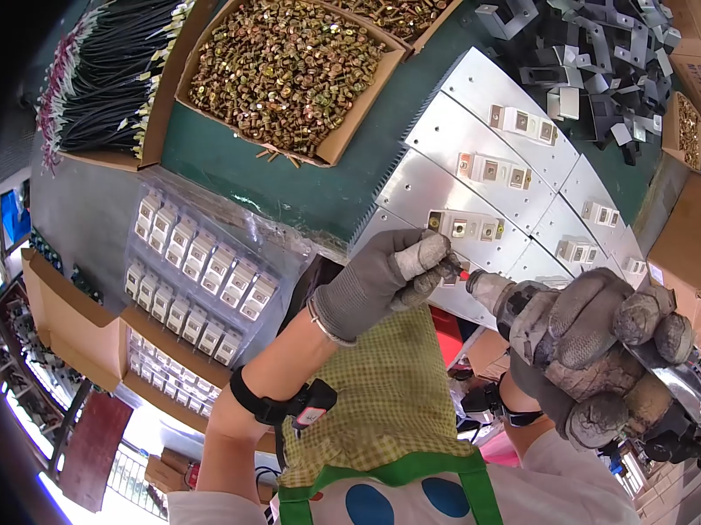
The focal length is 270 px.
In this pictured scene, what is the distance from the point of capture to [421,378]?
424mm

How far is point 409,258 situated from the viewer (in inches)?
7.55

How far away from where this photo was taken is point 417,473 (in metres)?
0.171

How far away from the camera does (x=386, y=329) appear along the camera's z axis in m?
0.515

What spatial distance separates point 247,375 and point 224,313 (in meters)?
0.155

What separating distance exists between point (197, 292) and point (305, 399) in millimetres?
224

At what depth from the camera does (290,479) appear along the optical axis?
188 mm

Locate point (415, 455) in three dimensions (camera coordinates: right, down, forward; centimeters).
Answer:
(5.0, 17.0, 18.8)

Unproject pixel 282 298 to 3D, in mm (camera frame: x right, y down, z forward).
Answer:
(-95, 49, 362)

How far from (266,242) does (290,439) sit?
0.319 meters

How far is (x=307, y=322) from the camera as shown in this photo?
0.221 m

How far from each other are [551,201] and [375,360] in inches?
14.65

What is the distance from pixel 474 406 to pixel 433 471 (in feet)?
0.351

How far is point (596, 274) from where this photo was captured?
0.282ft

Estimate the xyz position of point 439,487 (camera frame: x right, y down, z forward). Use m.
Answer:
(0.069, 0.202, 0.167)

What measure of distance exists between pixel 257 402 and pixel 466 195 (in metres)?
0.301

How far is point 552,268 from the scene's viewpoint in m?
0.297

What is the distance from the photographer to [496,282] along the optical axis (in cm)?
14.0
